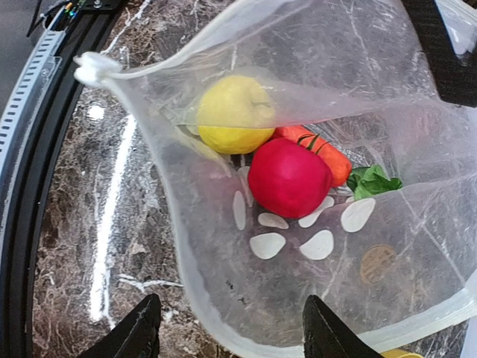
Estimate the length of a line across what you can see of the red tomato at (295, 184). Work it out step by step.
True size ≈ 7.3 cm
Opposite edges: (253, 159), (322, 200)
Size in the image = √((322 − 253)² + (200 − 159)²) = 80 px
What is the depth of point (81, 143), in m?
0.266
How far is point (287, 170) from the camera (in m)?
0.210
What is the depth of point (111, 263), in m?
0.244
